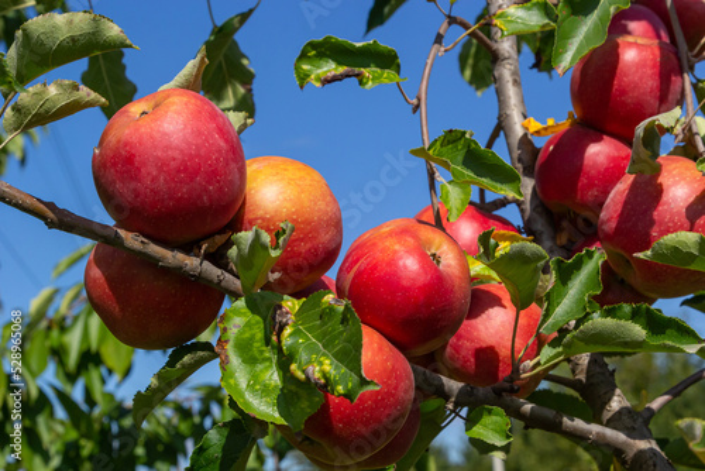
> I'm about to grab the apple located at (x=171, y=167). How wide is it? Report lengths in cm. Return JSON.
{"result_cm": 7.8}
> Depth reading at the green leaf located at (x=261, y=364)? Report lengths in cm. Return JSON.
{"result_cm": 49.2}
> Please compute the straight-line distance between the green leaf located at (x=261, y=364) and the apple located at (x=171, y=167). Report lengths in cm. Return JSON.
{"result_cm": 11.6}
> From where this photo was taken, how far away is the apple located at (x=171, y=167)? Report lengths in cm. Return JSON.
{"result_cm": 53.2}
